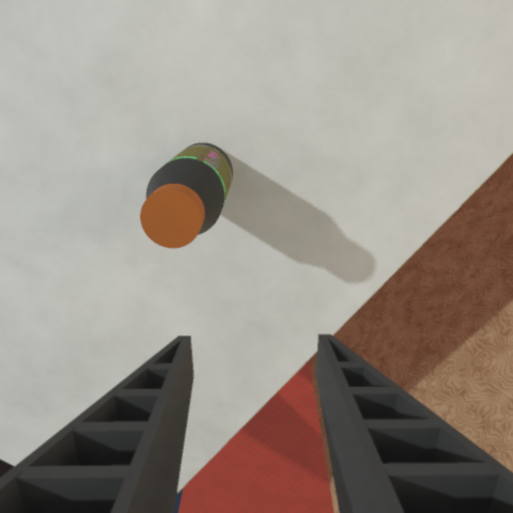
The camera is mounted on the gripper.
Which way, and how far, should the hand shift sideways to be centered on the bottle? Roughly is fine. left by 3 centimetres
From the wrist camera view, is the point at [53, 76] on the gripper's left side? yep
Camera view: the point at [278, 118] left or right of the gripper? right
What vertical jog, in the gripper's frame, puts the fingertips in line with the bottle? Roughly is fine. up by 1 centimetre
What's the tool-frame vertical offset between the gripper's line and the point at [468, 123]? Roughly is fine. up by 3 centimetres
